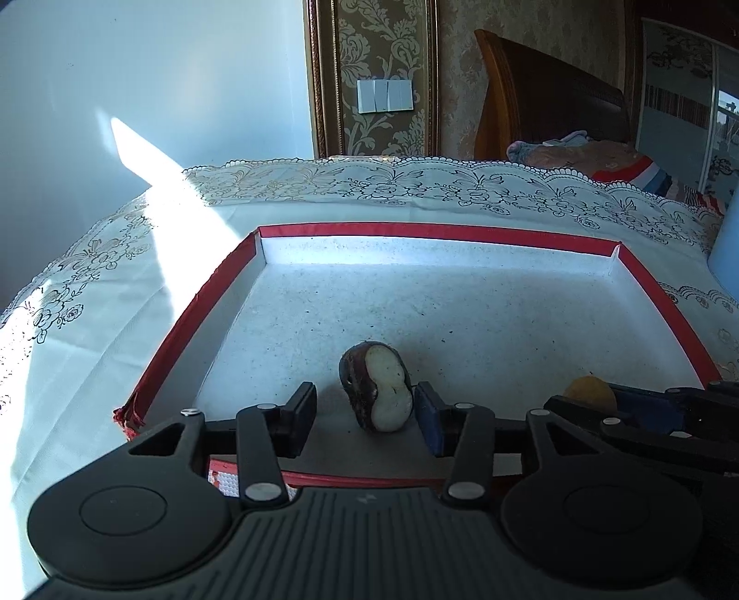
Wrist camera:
Tell me the distance from the viewpoint to the spot at pixel (542, 138).
A. 42.8 in
B. 67.8 in
-> A. 42.8 in
Tell me the distance from the camera to the spot at pixel (113, 337).
A. 15.8 in
B. 8.4 in
-> B. 8.4 in
How far off is the spot at pixel (510, 221) from whoever took this picture?
A. 27.0 in
B. 6.7 in
C. 13.5 in
-> C. 13.5 in
Could you estimate how far the spot at pixel (274, 573) is from the camera?
A. 15.9 in
B. 1.5 in
C. 7.2 in
D. 3.3 in
-> B. 1.5 in
What's the distance from my viewpoint to the spot at pixel (385, 227)?
A. 10.2 in
B. 5.6 in
-> A. 10.2 in
Which object lies further away from the lens, the spot at pixel (261, 23) or the spot at pixel (227, 370)?
A. the spot at pixel (261, 23)
B. the spot at pixel (227, 370)
-> A. the spot at pixel (261, 23)
